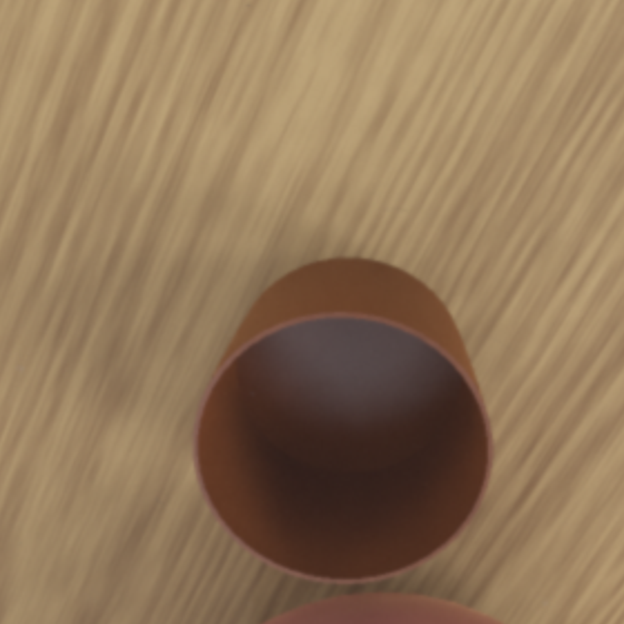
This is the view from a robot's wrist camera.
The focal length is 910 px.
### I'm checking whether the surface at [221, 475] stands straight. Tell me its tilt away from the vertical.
1°

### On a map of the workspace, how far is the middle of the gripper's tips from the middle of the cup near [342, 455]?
9 millimetres

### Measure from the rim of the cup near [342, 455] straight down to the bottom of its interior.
59 millimetres

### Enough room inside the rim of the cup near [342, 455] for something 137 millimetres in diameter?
no

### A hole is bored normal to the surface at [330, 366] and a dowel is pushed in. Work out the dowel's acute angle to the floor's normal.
0°

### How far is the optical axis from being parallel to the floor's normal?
18°

